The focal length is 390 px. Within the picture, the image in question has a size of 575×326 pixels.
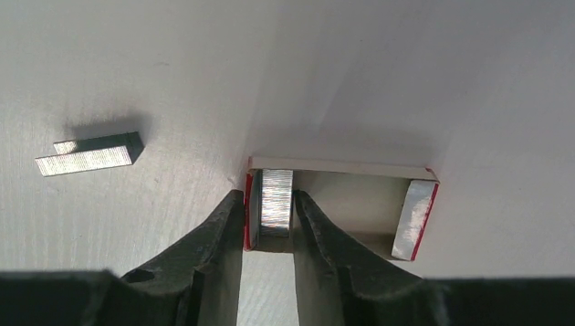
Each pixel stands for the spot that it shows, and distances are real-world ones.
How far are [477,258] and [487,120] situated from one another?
6.4 centimetres

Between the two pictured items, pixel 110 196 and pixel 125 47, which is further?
pixel 110 196

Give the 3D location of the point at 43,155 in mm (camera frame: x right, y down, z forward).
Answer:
(-93, -3, 145)

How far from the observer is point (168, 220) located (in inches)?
6.30

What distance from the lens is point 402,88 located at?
5.24 inches

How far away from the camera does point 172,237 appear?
0.17 meters

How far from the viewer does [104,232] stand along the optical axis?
0.536 feet

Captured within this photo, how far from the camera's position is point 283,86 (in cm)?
13.2

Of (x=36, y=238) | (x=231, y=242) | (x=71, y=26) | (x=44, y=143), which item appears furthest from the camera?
(x=36, y=238)

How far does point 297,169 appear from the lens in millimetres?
141

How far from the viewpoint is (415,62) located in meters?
0.13

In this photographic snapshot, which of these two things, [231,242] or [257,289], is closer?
[231,242]

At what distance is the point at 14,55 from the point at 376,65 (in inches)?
4.77

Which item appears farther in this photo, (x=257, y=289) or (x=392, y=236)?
(x=257, y=289)

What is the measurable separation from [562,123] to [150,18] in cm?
14.5

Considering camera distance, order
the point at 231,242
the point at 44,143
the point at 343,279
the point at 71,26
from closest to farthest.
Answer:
the point at 343,279
the point at 231,242
the point at 71,26
the point at 44,143

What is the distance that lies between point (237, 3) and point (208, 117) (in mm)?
40

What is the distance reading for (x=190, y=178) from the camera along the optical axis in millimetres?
150

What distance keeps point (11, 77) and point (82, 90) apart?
0.03 metres

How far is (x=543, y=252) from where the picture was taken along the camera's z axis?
16.8 centimetres

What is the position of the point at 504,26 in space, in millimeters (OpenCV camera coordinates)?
(68, -43, 124)

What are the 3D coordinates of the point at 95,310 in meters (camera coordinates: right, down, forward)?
(-0.016, 0.012, 0.031)

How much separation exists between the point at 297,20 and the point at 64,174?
106 mm
